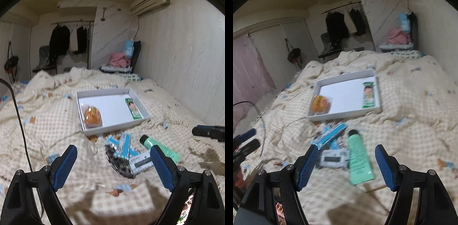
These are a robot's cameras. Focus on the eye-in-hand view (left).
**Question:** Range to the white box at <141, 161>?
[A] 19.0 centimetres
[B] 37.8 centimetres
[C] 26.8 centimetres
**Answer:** C

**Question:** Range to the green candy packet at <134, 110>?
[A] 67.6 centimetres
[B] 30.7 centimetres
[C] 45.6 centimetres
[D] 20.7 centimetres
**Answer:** C

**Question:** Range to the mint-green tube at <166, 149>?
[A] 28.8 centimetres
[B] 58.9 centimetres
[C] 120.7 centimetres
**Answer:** A

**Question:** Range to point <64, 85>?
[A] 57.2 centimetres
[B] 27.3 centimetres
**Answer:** A

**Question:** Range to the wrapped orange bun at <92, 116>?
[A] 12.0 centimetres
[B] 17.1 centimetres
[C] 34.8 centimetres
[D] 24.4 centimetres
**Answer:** C

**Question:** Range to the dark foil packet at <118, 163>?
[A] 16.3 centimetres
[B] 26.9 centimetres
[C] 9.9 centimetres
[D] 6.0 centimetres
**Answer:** B

